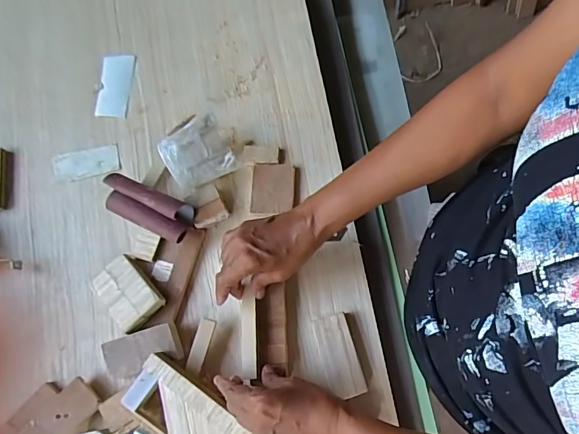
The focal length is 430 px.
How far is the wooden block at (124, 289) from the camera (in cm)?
48.5
